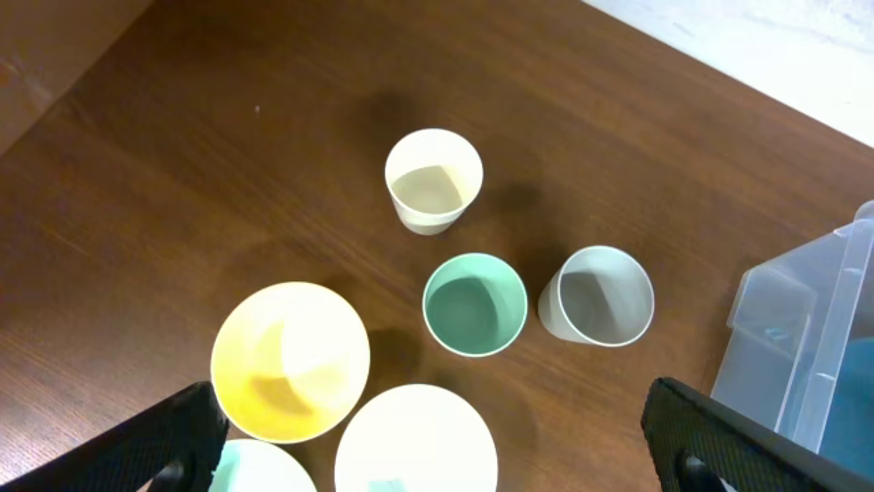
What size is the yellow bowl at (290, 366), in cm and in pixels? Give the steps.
Real size ≈ 12.1 cm
Edges: (290, 283), (290, 442)
Size in pixels = 442 − 283 = 159 px
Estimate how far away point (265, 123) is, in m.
0.45
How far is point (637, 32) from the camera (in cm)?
51.9
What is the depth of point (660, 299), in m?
0.43
